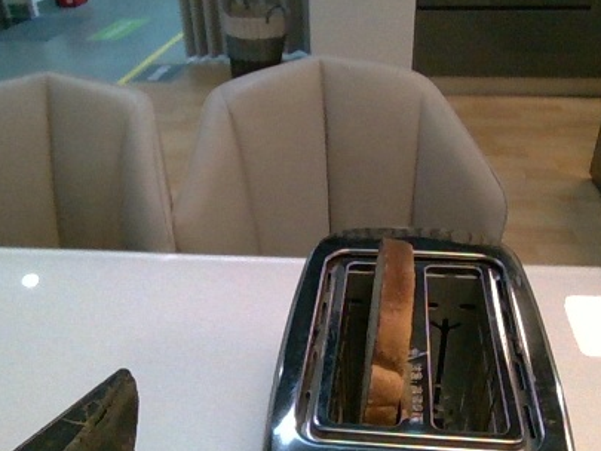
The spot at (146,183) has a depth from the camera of 836 millimeters.
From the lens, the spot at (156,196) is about 830 millimeters away.
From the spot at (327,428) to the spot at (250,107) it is 662 millimeters.
